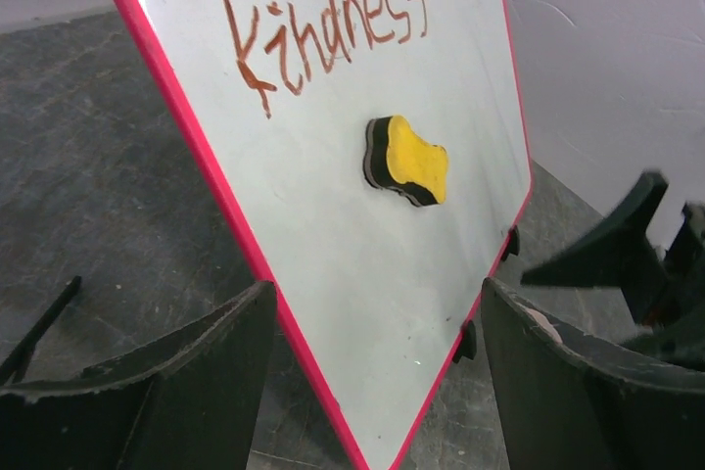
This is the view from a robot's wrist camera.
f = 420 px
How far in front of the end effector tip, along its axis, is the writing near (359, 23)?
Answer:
about 156 millimeters
